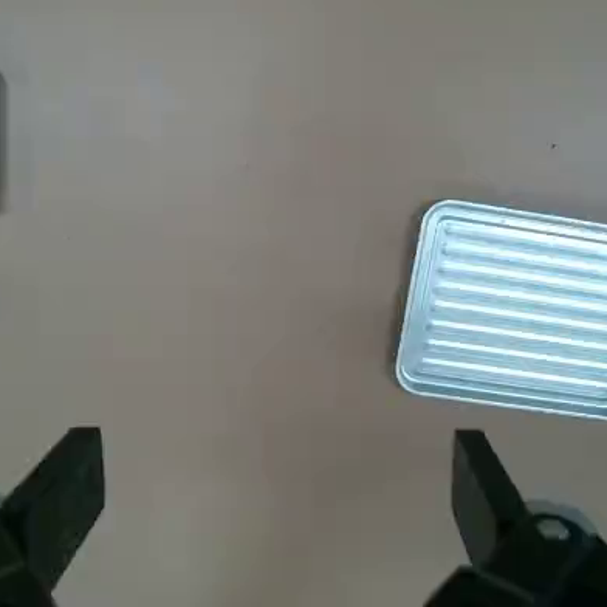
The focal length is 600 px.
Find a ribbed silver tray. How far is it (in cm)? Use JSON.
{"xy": [533, 308], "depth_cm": 60.9}
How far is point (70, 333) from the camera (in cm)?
59.9
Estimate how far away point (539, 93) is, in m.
0.584
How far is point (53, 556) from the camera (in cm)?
11.4
